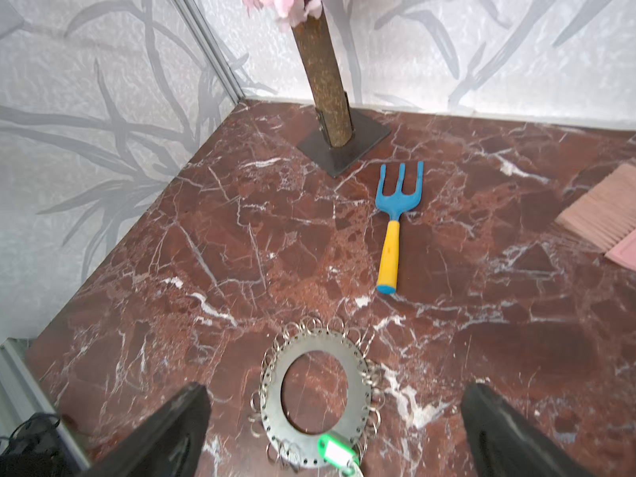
10 cm forward along the gripper axis — would that still leave it short of the matt yellow handle?
A. No
B. Yes

B.

Figure out whether the matt yellow handle lies left or right of the hand.
A. right
B. left

A.

How much should the hand move in the plane perpendicular to the gripper's axis to point right at the green-tagged key?
A. 0 cm to the right; 23 cm down
B. 0 cm to the right; 23 cm up

A.

How much reach is still needed along the approach axis to get level with the green-tagged key?
A. 14 cm
B. 10 cm
C. 7 cm
D. 5 cm

B.

